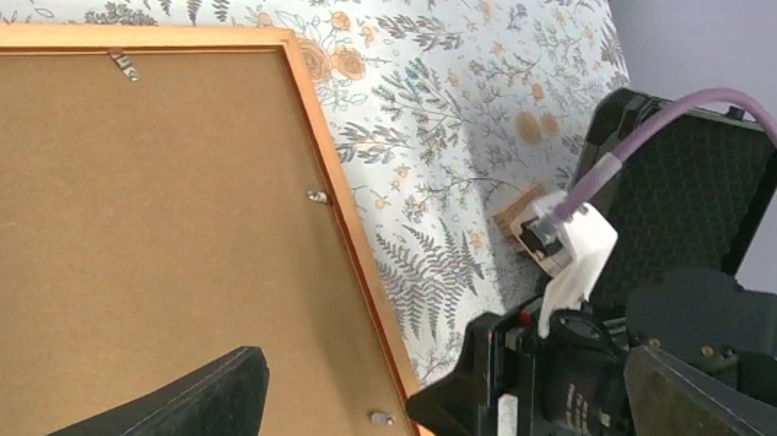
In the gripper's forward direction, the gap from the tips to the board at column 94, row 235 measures 0.17 m.
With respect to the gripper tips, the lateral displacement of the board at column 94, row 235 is 0.21 m left.
